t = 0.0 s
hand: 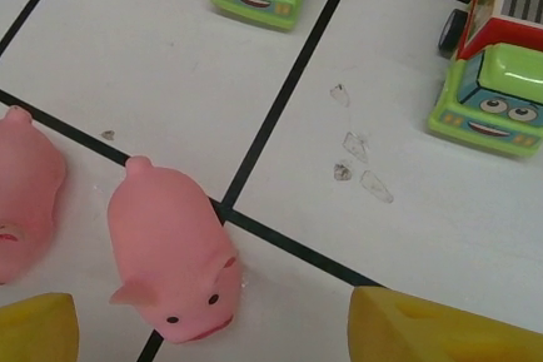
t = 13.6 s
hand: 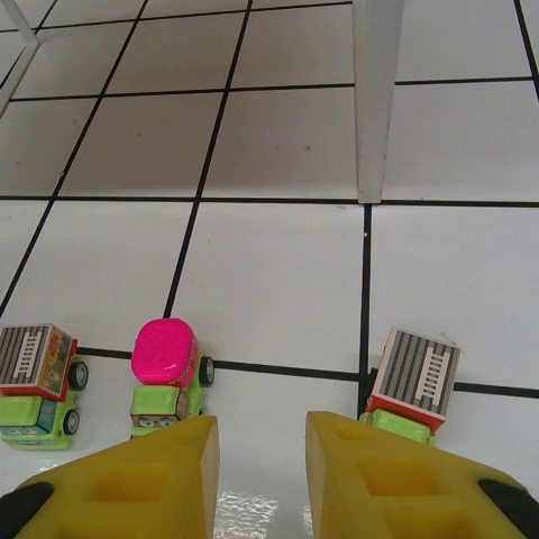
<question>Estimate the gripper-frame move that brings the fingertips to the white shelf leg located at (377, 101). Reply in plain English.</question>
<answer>50 mm right, 55 mm up and 129 mm forward to reach the white shelf leg located at (377, 101).</answer>
